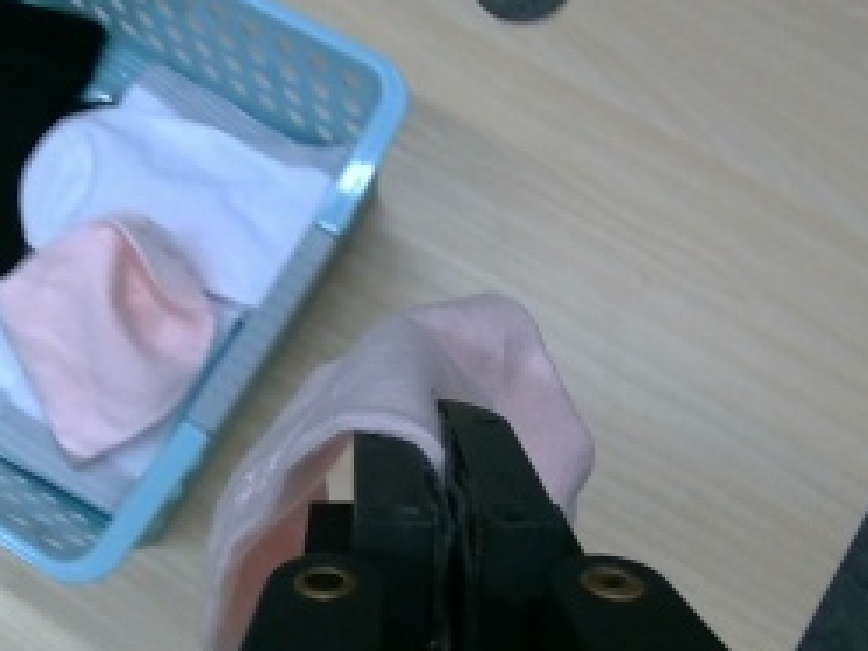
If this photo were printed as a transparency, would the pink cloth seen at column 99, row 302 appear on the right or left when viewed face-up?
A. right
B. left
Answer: B. left
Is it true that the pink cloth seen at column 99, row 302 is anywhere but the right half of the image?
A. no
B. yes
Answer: B. yes
